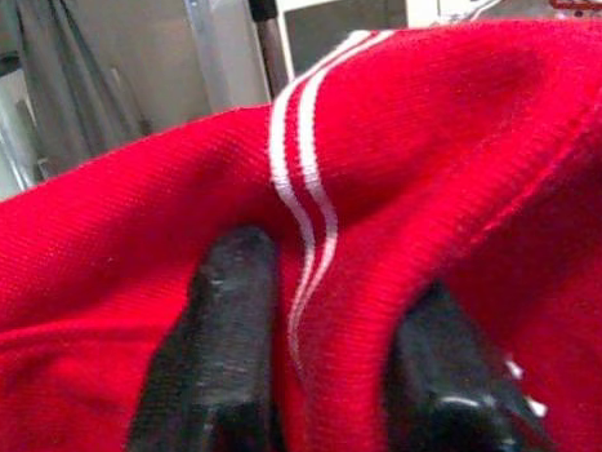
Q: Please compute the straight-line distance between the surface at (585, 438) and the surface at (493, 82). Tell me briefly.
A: About 63 mm, straight-line.
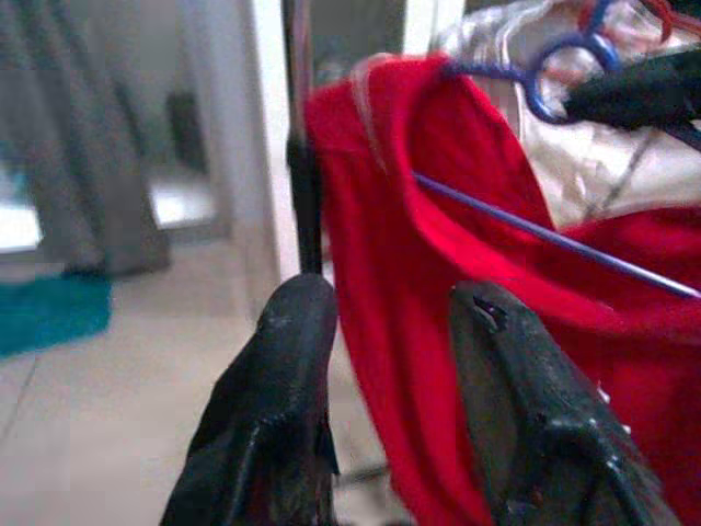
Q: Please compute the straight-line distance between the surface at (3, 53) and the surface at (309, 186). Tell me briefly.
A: About 905 mm, straight-line.
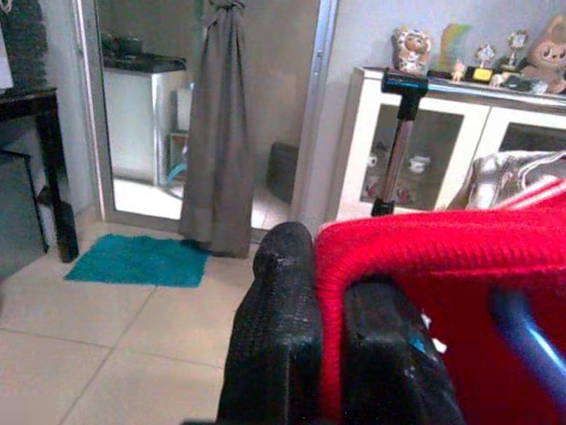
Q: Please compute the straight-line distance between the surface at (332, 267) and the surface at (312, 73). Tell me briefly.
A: About 1395 mm, straight-line.
